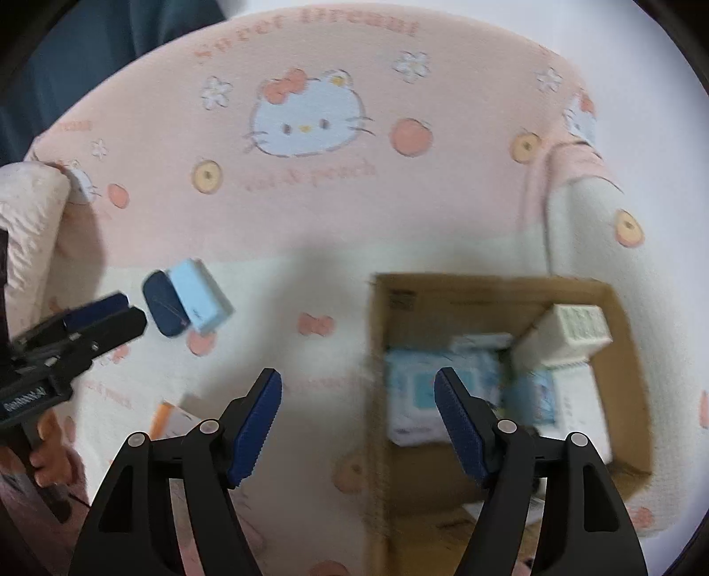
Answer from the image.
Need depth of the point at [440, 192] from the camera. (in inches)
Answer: 17.4 inches
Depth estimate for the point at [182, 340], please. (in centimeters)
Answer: 39.7 centimeters
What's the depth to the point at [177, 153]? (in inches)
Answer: 13.5 inches
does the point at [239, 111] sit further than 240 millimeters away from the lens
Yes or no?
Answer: yes
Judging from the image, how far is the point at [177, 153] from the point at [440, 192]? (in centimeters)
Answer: 46.5 centimeters
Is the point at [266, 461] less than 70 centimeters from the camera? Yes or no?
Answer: yes
